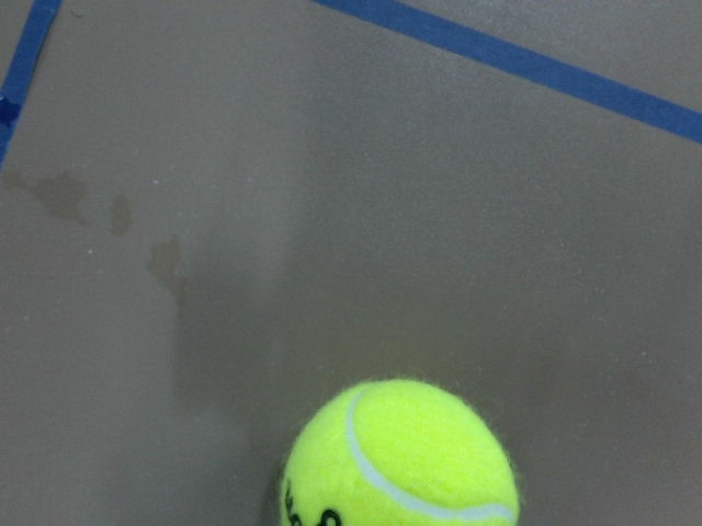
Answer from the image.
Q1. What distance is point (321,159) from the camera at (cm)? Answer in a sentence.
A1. Seen from the camera, point (321,159) lies at a depth of 18.5 cm.

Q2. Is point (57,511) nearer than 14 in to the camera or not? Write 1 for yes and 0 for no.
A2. 1

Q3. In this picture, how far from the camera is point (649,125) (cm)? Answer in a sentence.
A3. The distance between the lens and point (649,125) is 18.4 cm.

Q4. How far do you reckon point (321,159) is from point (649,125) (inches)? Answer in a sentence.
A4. The direct distance between point (321,159) and point (649,125) works out to 4.7 in.

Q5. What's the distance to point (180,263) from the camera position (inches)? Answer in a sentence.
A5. Point (180,263) appears at a camera distance of 7.3 in.

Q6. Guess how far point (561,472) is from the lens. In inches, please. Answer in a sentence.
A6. The distance from the camera to point (561,472) is 7.4 in.

